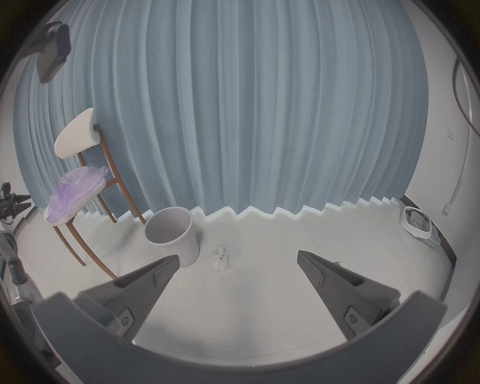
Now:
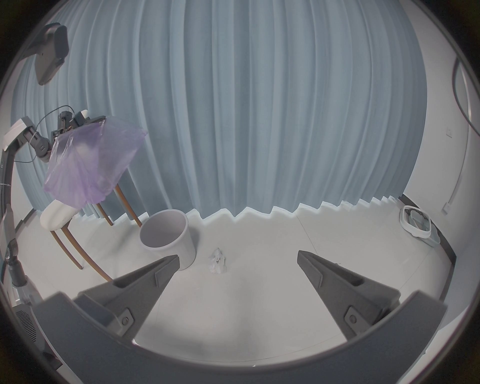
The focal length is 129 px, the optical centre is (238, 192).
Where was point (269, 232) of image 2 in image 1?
[272, 231]
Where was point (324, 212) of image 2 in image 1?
[327, 213]
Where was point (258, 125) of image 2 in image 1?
[262, 126]
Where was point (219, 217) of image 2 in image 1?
[223, 215]
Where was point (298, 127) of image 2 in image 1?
[301, 129]
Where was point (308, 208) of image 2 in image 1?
[311, 210]
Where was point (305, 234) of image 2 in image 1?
[307, 233]
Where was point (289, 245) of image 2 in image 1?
[291, 245]
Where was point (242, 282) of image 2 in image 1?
[244, 280]
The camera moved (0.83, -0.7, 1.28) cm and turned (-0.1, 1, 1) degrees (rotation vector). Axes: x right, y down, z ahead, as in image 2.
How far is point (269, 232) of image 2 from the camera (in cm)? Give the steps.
In image 1: (272, 231)
Lens distortion: small
Without the rotation = (272, 231) rotated by (0.1, -1, -1) degrees = (270, 230)
Disparity in y = 230 - 232 = -2 px, too small to triangulate
Estimated depth ≈ 74.1 cm
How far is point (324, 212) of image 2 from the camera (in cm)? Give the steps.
In image 1: (327, 213)
Lens distortion: too large to triangulate
Estimated depth ≈ 84.1 cm
